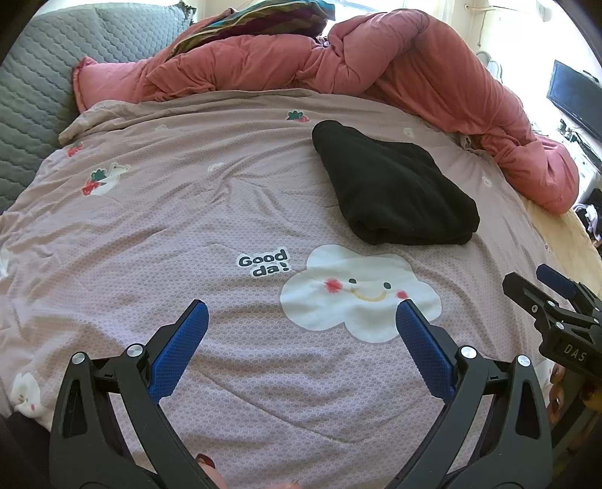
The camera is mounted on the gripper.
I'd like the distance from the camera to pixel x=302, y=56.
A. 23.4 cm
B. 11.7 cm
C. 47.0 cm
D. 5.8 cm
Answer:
C
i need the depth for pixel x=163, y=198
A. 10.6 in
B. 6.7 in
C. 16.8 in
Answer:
A
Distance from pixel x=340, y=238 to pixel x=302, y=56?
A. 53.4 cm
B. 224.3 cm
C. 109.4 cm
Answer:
A
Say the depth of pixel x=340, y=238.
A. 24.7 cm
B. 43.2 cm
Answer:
A
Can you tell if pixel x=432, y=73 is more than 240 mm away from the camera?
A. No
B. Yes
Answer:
B
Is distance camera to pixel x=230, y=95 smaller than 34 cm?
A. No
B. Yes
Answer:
A
